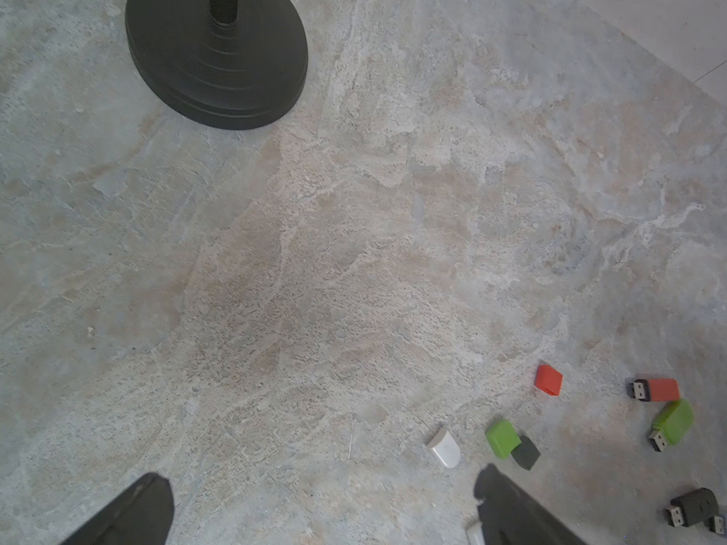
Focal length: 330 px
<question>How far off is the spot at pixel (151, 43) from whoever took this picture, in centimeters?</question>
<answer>19</answer>
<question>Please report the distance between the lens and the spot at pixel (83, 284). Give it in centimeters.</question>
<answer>16</answer>
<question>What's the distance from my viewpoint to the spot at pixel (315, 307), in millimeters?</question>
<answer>202</answer>
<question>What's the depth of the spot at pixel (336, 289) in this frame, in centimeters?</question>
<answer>21</answer>
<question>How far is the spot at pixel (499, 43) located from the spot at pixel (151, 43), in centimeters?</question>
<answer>28</answer>
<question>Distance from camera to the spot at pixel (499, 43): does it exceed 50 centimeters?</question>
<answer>nope</answer>
